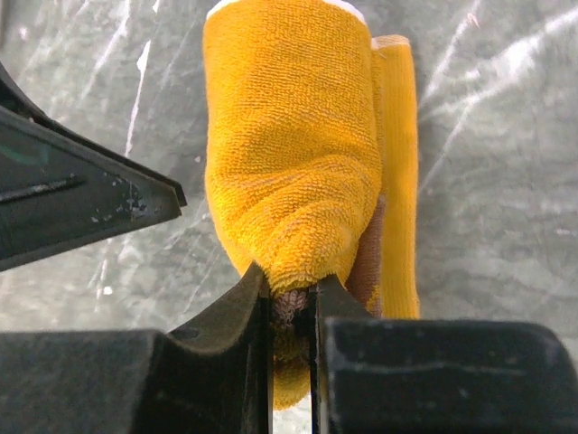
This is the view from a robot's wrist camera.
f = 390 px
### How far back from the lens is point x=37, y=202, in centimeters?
about 15cm

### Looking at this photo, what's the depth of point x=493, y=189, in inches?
about 6in

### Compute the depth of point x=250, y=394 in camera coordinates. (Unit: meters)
about 0.08m

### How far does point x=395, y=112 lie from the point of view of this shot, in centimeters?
about 16cm

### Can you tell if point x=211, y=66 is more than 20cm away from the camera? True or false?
false

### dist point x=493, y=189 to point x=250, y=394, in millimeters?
about 127mm

